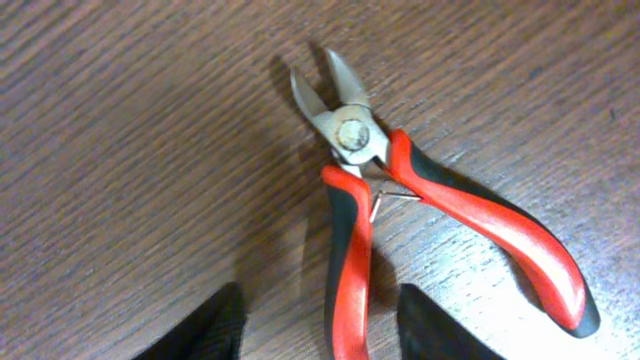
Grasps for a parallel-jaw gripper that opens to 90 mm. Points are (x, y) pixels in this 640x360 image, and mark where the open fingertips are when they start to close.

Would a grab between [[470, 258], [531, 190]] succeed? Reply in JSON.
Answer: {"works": true}

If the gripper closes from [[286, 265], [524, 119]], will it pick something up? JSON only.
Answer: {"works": false, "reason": "blocked"}

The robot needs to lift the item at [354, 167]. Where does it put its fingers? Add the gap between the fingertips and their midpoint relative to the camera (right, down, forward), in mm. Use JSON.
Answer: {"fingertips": [[410, 243], [496, 142]], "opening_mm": 37, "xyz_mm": [39, 4, 93]}

